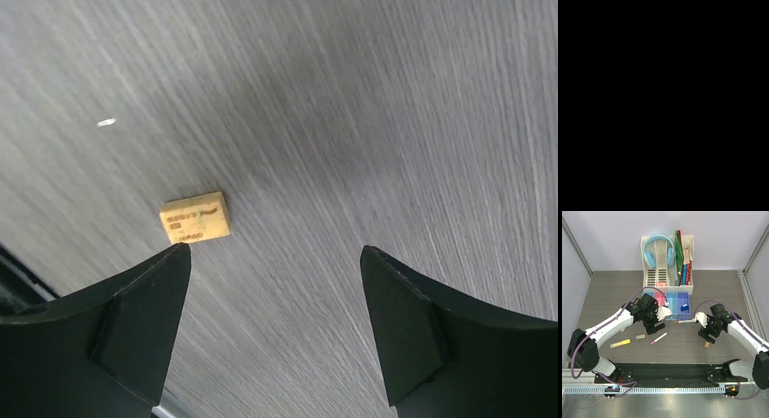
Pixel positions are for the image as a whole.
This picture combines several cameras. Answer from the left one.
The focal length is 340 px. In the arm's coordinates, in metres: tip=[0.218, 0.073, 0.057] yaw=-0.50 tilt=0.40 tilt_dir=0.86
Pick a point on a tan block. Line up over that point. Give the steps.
Tan block: pixel (196, 219)
Spot straight below the gripper: (268, 202)
Gap right in the image ~ -0.038 m
Gap up in the image ~ -0.002 m
Image right, in the arm's axes = (cos(yaw), sin(yaw)) = (cos(-0.50), sin(-0.50)) = (0.878, -0.479)
Image up, in the arm's axes = (-sin(yaw), cos(yaw)) = (0.479, 0.878)
Move = gap right * image right + gap up * image up = -0.038 * (0.878, -0.479) + (-0.002) * (0.479, 0.878) = (-0.034, 0.016) m
Target = tip + move = (0.218, 0.073) + (-0.034, 0.016) = (0.184, 0.089) m
Distance to move = sqrt((-0.034)**2 + 0.016**2) = 0.038 m
Lined up before moving (within 0.02 m)? 0.038 >= 0.02, so no
